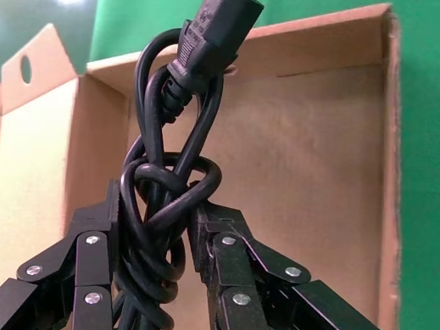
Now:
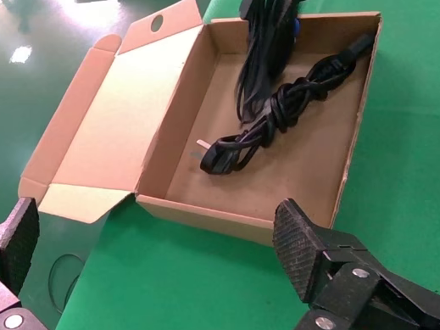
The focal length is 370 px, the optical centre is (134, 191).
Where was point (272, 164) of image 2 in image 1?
hidden
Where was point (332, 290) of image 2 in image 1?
on the gripper
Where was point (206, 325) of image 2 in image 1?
out of view
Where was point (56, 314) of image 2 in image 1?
hidden
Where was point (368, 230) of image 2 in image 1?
out of view
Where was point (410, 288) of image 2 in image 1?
on the gripper
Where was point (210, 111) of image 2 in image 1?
hidden
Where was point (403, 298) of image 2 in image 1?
on the gripper
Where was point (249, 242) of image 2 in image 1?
out of view
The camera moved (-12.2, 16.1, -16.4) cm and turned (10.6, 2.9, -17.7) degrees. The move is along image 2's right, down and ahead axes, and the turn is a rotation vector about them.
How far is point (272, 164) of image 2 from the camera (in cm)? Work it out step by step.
Match in image 1: hidden, so can't triangulate
Depth ≈ 37.9 cm
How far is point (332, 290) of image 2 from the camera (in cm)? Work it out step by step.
Match in image 1: it moves with the camera, so can't triangulate
Depth ≈ 9.8 cm
